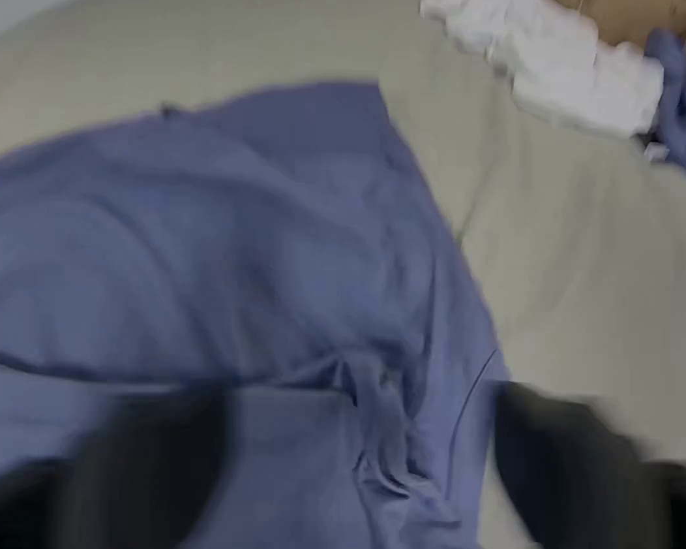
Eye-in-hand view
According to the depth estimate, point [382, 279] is 7 in from the camera.
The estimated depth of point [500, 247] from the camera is 8 in.
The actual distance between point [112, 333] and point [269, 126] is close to 6 in.
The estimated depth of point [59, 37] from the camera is 17 in.
